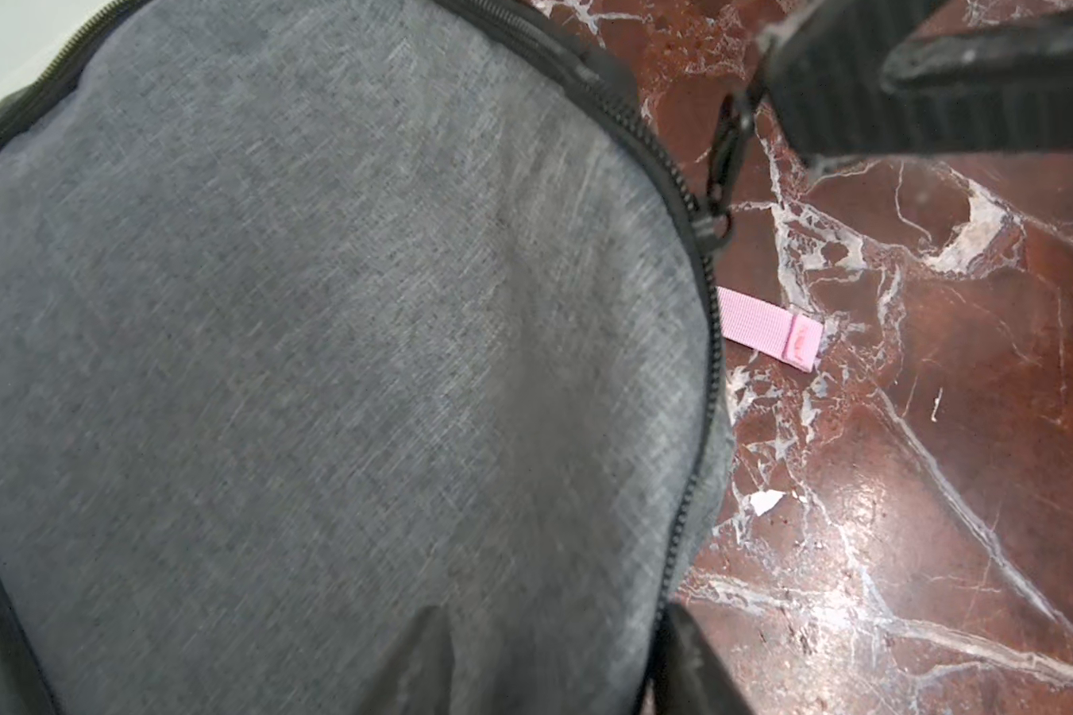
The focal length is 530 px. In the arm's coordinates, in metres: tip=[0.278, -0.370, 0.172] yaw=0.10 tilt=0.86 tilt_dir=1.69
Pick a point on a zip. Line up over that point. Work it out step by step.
Zip: at (515, 25)
Where the gripper would land: (560, 592)
Error right in the picture ≈ -0.009 m
Error up in the picture ≈ 0.132 m
Picture right, in the arm's axes = (cos(yaw), sin(yaw)) = (cos(0.10), sin(0.10)) = (0.995, 0.100)
Picture up, in the arm's axes = (-sin(yaw), cos(yaw)) = (-0.100, 0.995)
Move = error right × picture right + error up × picture up = -0.009 × (0.995, 0.100) + 0.132 × (-0.100, 0.995) = (-0.022, 0.130) m
New position = tip + move = (0.278, -0.370) + (-0.022, 0.130) = (0.256, -0.240) m
Distance to move = √((-0.022)² + 0.130²) = 0.132 m
Lined up to begin with (within 0.02 m)? 0.132 ≥ 0.02, so no
